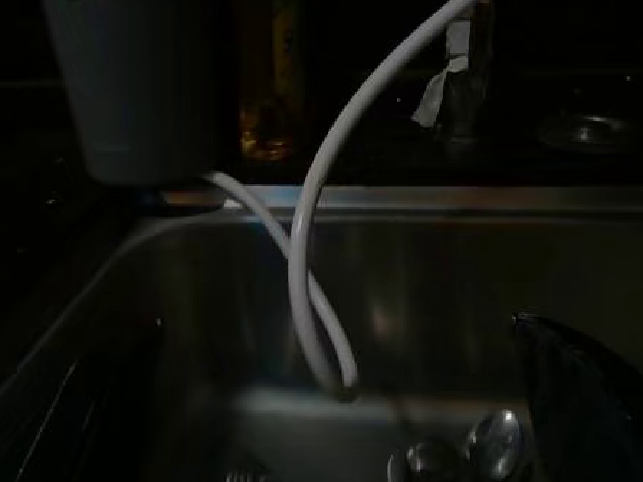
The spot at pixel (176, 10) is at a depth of 0.39m.
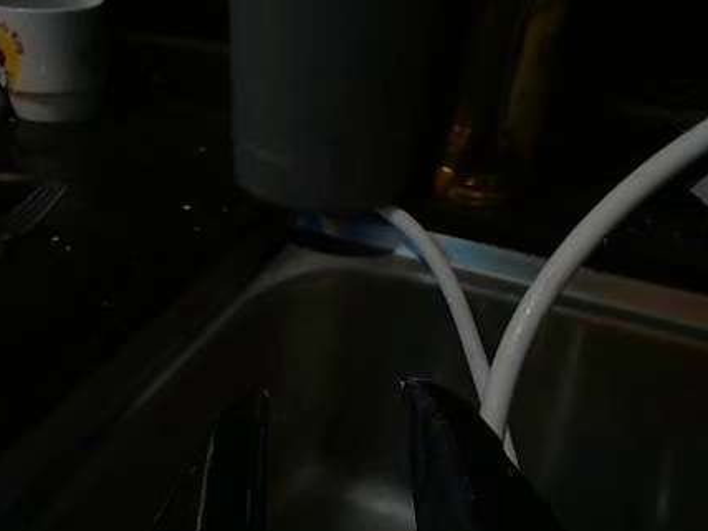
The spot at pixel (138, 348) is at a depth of 0.29m.
